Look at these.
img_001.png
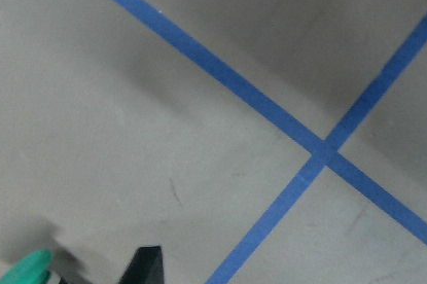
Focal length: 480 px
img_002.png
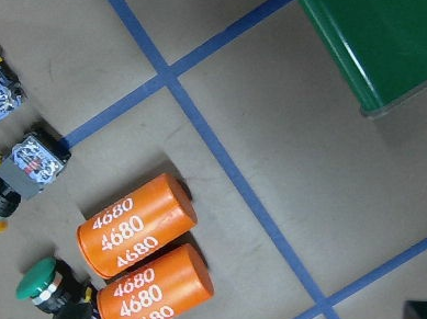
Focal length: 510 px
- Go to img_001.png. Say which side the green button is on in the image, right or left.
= left
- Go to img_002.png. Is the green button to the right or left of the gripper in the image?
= left
